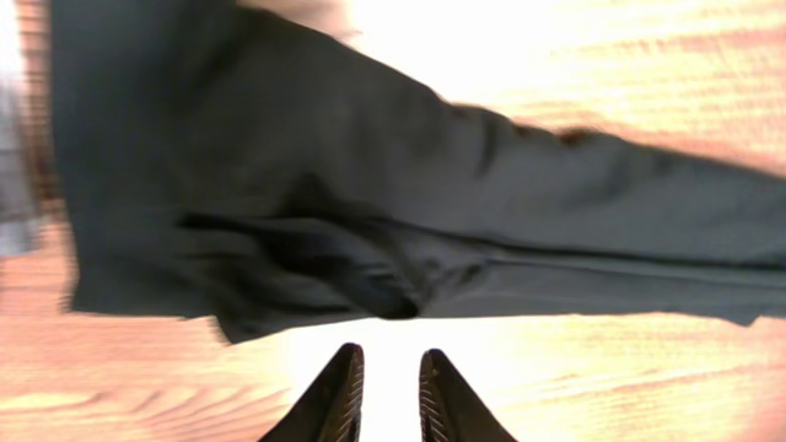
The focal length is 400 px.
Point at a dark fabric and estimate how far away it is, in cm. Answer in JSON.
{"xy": [296, 197], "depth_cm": 23.0}
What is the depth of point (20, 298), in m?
0.24
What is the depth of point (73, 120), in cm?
20.1
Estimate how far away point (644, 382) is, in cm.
34.3
